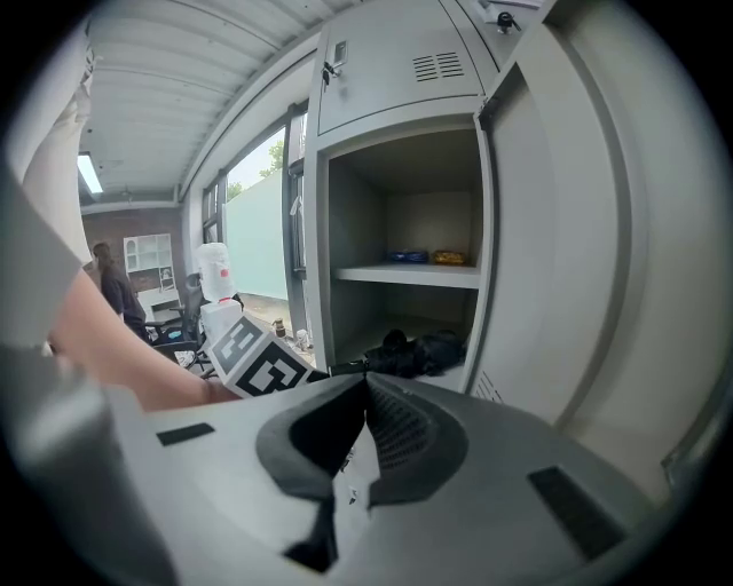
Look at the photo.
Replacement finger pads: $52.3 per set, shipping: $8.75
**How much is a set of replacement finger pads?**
A set of replacement finger pads costs $52.3.

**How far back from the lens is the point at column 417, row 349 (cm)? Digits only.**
31.9

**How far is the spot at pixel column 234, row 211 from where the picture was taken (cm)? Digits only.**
171.7

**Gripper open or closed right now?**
Closed, or very nearly

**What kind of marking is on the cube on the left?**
It has blocky black-and-white square marker patterns on its faces.

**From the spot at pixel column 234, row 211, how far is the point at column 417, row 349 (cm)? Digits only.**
246.9

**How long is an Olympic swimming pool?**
50 metres

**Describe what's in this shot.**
A gripper is in front of an open grey metal locker with a few items on its shelves, while a person stands in the room behind to the left.

